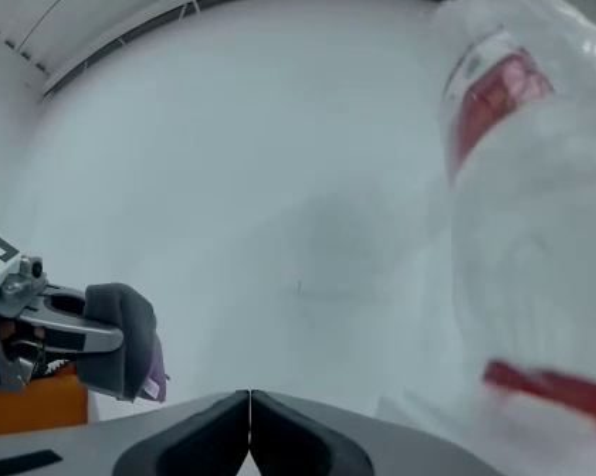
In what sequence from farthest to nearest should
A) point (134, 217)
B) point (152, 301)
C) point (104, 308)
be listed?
point (134, 217)
point (152, 301)
point (104, 308)

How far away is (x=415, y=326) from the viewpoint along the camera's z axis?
384 millimetres

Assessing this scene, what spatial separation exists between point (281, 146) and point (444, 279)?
47.5 centimetres

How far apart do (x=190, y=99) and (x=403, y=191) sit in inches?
28.64

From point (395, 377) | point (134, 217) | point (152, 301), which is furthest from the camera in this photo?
point (134, 217)

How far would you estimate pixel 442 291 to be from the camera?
40.2 cm

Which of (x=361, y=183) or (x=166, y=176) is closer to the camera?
(x=361, y=183)

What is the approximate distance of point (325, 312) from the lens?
0.404 m

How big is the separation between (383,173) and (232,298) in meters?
0.438

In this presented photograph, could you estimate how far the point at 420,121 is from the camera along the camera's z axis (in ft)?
1.774

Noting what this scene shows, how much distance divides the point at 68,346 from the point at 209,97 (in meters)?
0.792

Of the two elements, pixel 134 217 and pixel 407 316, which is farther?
pixel 134 217

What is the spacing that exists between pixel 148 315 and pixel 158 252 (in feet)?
1.160

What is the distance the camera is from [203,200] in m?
0.510

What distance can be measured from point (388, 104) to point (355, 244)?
0.425 m

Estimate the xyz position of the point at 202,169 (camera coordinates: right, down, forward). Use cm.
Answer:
(-24.9, -19.4, 54.3)

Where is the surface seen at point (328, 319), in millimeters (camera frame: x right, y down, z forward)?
(63, 156, 399)

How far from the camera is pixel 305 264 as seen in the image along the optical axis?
0.438 metres

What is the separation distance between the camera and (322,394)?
350mm

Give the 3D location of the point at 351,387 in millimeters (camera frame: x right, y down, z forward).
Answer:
(115, 281, 353)

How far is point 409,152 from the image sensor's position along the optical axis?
0.509 meters

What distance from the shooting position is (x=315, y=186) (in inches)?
19.44
